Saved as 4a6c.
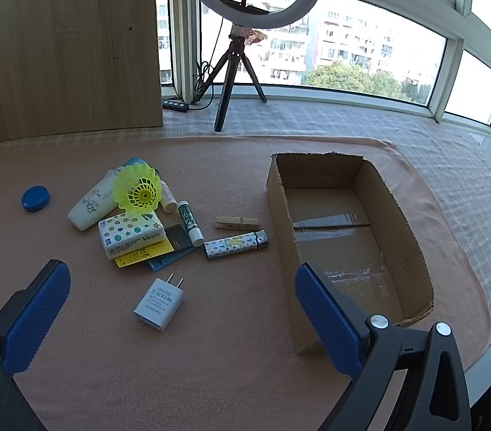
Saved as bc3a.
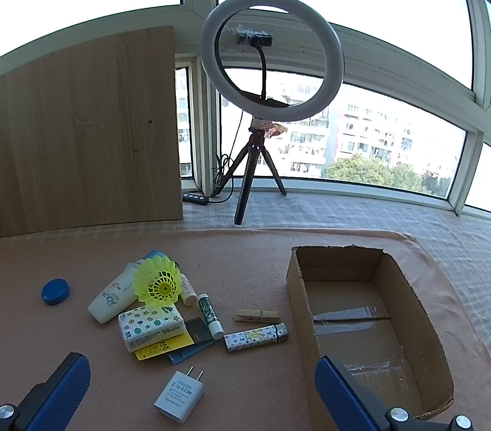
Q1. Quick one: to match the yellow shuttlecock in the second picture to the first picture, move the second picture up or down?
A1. up

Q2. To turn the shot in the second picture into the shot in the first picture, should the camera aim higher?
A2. no

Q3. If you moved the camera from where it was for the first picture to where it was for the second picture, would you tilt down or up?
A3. up

